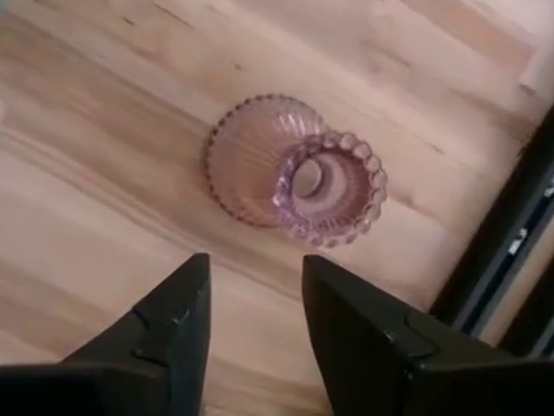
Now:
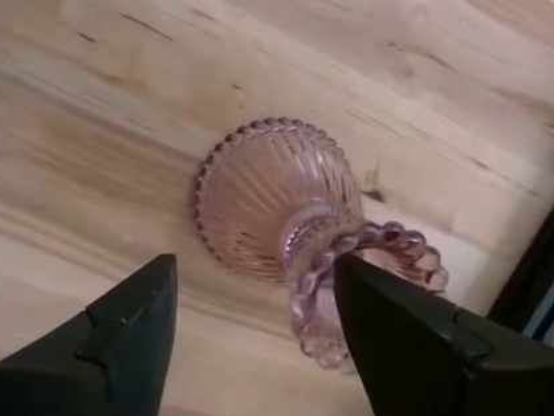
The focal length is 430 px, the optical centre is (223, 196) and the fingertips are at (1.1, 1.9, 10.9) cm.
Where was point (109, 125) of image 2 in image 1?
[139, 89]
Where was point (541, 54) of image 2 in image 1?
[485, 63]
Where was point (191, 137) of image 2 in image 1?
[204, 106]
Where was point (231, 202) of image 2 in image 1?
[234, 162]
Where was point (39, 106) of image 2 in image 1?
[86, 70]
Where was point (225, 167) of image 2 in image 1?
[230, 130]
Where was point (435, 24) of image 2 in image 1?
[398, 32]
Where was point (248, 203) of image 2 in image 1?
[248, 164]
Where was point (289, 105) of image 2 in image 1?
[283, 86]
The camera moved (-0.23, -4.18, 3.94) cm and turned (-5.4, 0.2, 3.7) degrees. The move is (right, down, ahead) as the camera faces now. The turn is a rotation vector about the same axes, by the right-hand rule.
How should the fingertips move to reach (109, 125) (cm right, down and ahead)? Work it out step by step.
Same point in image 1: (139, 89)
Lens distortion: small
With the camera's turn undone = (139, 89) rotated by (5.4, -0.2, -3.7) degrees = (127, 51)
Parallax in y = 51 - 125 = -74 px
Pixels from centre = 51 - 196 = -145 px
Depth = (focal length * move down - pixels from centre * move ahead) / parallax = (430 * (-4.18) - (-145) * 3.94) / (-74) = (-1797.4 - (-571.3)) / (-74) = -1226.1 / (-74) = 16.6 cm
Right of the camera = (x - centre x) * depth / focal length = (109 - 223) * 16.6 / 430 = -4.4 cm
Down from the camera = (y - centre y) * depth / focal length = (125 - 196) * 16.6 / 430 = -2.7 cm
Offset = (right, down, depth) - fingertips = (-4.4, -2.7, 16.6) - (1.1, 1.9, 10.9) = (-5.5, -4.6, 5.7) cm
Between the fingers? no
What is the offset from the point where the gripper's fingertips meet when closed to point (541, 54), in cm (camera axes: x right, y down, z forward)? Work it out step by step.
Same point in image 1: (485, 63)
Lens distortion: small
With the camera's turn undone = (485, 63) rotated by (5.4, -0.2, -3.7) degrees = (482, 0)
Parallax in x = 482 - 541 = -59 px
Pixels from centre = 482 - 223 = 259 px
Depth = (focal length * move right - pixels from centre * move ahead) / parallax = (430 * (-0.23) - 259 * 3.94) / (-59) = (-98.9 - 1020.46) / (-59) = -1119.36 / (-59) = 19.0 cm
Right of the camera ~ 14.2 cm
Down from the camera ~ -6.3 cm
Offset = (right, down, depth) - fingertips = (14.2, -6.3, 19.0) - (1.1, 1.9, 10.9) = (13.1, -8.2, 8.1) cm
Between the fingers? no
